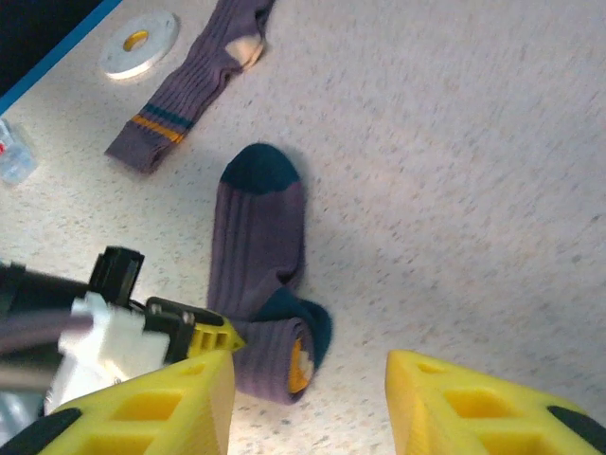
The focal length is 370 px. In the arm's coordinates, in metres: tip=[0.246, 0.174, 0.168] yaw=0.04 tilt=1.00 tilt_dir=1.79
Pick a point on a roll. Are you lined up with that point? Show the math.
Roll: at (285, 355)
Where the gripper would land if lowered vertically: (380, 411)
Offset right in the image ≈ -0.050 m
Offset up in the image ≈ 0.029 m
Image right, in the arm's axes = (cos(yaw), sin(yaw)) = (cos(0.04), sin(0.04)) = (0.999, 0.040)
Image up, in the arm's axes = (-sin(yaw), cos(yaw)) = (-0.040, 0.999)
Move = offset right × image right + offset up × image up = -0.050 × (0.999, 0.040) + 0.029 × (-0.040, 0.999) = (-0.051, 0.027) m
Goal = tip + move = (0.246, 0.174) + (-0.051, 0.027) = (0.195, 0.201) m
Length of the move = √((-0.051)² + 0.027²) = 0.058 m
Lined up (within 0.02 m)? 0.058 ≥ 0.02, so no
